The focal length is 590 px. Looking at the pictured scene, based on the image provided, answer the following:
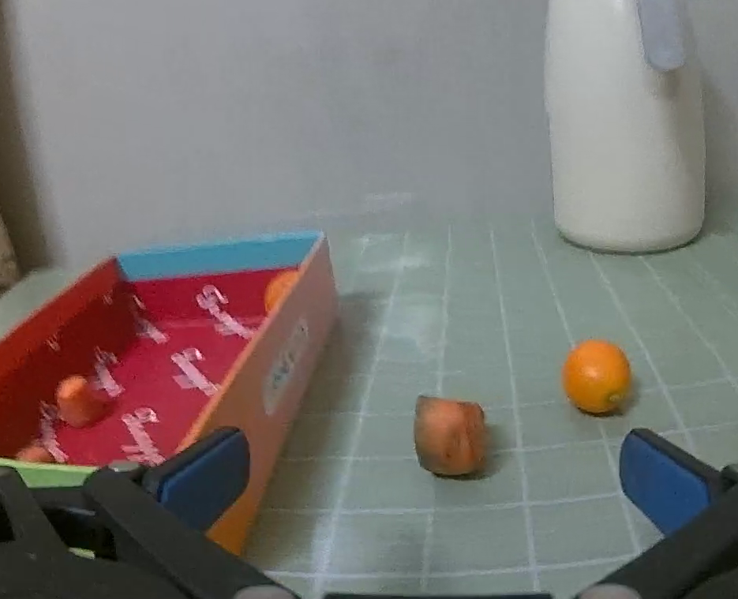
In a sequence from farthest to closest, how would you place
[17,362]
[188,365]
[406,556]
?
[188,365], [17,362], [406,556]

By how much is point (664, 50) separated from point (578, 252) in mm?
176

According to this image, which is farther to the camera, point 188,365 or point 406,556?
point 188,365

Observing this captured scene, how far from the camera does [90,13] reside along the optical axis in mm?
557

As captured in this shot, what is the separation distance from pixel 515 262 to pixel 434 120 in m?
0.187

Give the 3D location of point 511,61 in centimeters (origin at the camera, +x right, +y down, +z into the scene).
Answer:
(12.9, -22.4, 50.7)

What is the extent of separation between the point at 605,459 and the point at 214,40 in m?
0.532

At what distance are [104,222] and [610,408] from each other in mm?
606

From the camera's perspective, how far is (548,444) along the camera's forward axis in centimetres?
23.6

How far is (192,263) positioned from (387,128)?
0.830 feet

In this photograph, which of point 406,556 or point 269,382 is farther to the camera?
point 269,382

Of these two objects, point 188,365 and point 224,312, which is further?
point 224,312

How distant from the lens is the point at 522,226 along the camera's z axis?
51.1 cm

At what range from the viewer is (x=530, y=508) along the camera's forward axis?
0.670 ft

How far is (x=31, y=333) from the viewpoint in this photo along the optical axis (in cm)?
30.9

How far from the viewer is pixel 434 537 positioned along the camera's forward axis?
20.0cm

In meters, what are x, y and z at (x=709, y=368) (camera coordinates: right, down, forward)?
(0.169, 0.035, 0.258)

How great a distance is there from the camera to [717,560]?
0.063 meters

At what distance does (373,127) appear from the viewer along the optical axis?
55.6cm

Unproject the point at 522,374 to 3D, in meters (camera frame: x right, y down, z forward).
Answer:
(0.077, 0.038, 0.291)

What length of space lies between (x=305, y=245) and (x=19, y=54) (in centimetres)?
52.4

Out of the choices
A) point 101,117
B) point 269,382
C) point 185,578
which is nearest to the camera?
point 185,578

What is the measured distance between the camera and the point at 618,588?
59 mm
